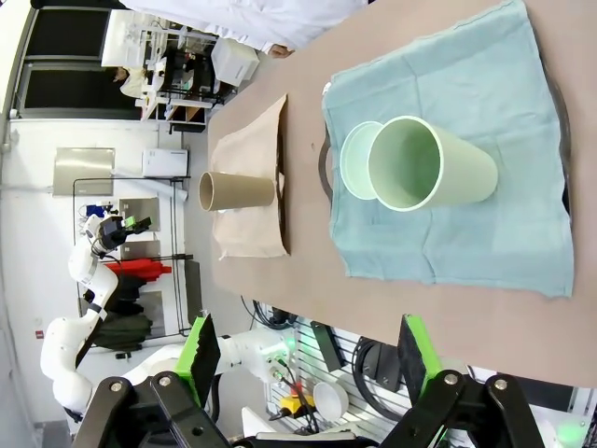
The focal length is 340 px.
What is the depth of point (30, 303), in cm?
313.3
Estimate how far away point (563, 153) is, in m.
0.28
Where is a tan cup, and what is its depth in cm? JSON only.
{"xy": [222, 191], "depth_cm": 68.5}
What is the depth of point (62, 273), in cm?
339.3
